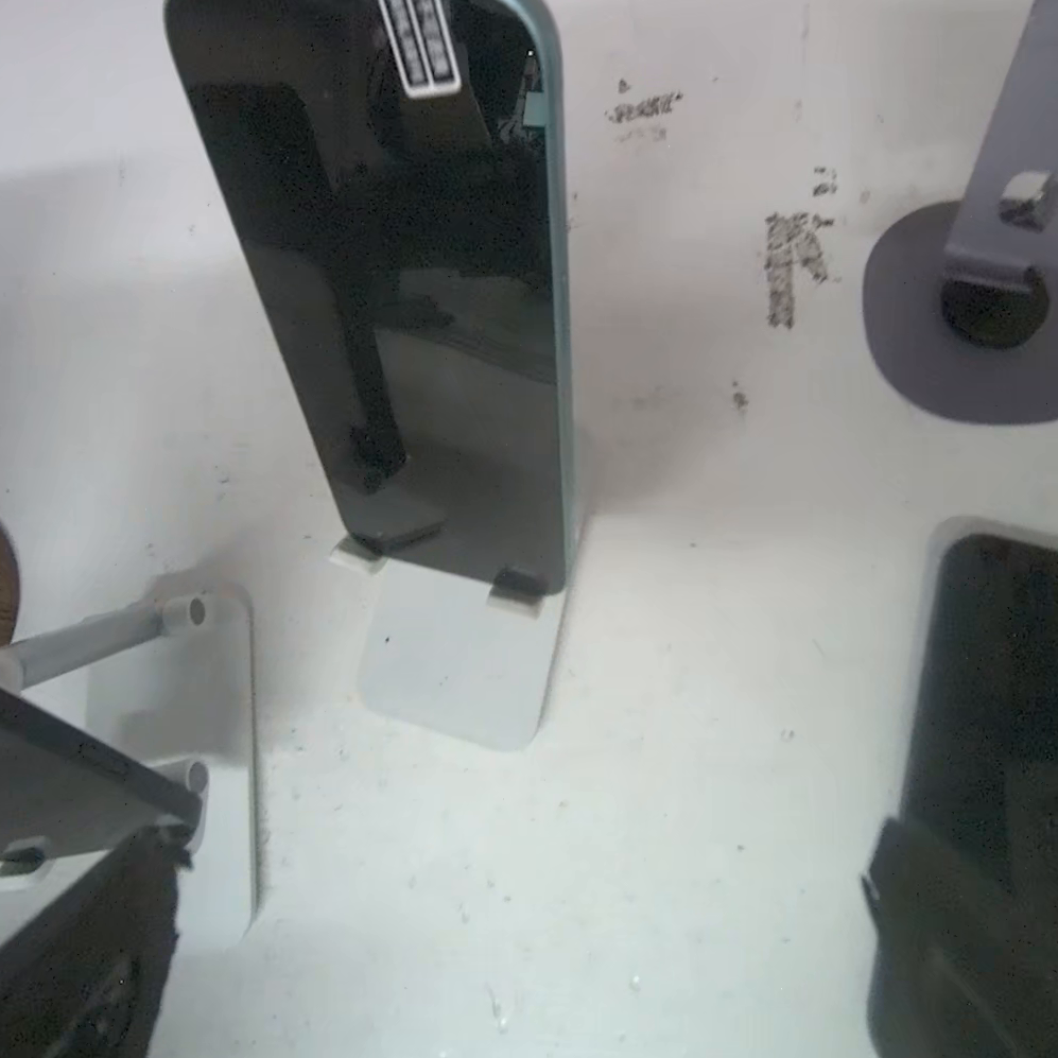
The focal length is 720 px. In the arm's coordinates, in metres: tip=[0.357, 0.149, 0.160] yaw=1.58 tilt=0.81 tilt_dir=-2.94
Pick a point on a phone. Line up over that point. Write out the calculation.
Phone: pixel (391, 200)
Spot straight below the gripper: (615, 770)
Offset right in the picture ≈ -0.024 m
Offset up in the picture ≈ 0.100 m
Picture right, in the arm's axes = (cos(yaw), sin(yaw)) = (cos(1.58), sin(1.58)) = (-0.009, 1.000)
Picture up, in the arm's axes = (-sin(yaw), cos(yaw)) = (-1.000, -0.009)
Move = offset right * picture right + offset up * picture up = -0.024 * (-0.009, 1.000) + 0.100 * (-1.000, -0.009) = (-0.100, -0.025) m
Goal = tip + move = (0.357, 0.149) + (-0.100, -0.025) = (0.257, 0.124) m
Distance to move = sqrt((-0.100)^2 + (-0.025)^2) = 0.103 m
Lined up to begin with (within 0.02 m)? 0.103 >= 0.02, so no
